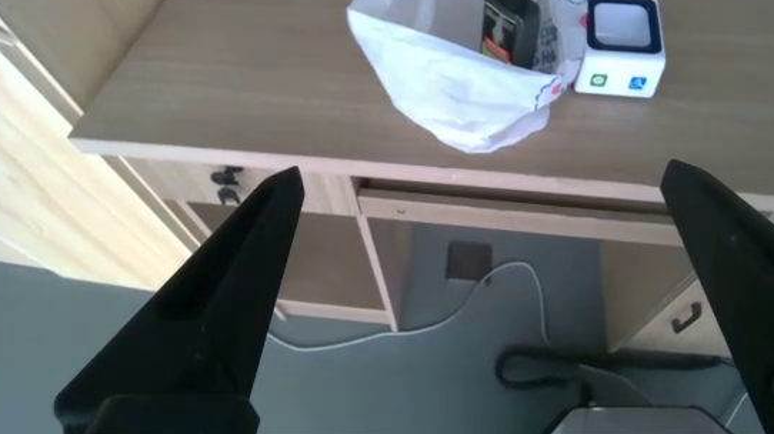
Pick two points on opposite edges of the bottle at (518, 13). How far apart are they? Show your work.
Real size: about 6.3 cm
Edges: (484, 9), (539, 17)
Size in the image = sqrt((539 - 484)^2 + (17 - 9)^2) = 56 px
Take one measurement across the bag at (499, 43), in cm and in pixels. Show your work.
Real size: about 24.3 cm
Edges: (359, 43), (584, 43)
Size in the image = 584 - 359 = 225 px
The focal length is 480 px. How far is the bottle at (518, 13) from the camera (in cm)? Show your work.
Distance from the camera = focal length * real size / size in the image = 480 * 6.3 / 56 = 54.0 cm
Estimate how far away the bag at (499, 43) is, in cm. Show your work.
Distance from the camera = focal length * real size / size in the image = 480 * 24.3 / 225 = 51.8 cm
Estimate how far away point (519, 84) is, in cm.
46.8
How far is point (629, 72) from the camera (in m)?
0.542
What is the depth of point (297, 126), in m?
0.541
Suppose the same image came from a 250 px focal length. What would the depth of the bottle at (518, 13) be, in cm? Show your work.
Distance from the camera = focal length * real size / size in the image = 250 * 6.3 / 56 = 28.1 cm
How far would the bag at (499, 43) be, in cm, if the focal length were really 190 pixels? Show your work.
Distance from the camera = focal length * real size / size in the image = 190 * 24.3 / 225 = 20.5 cm
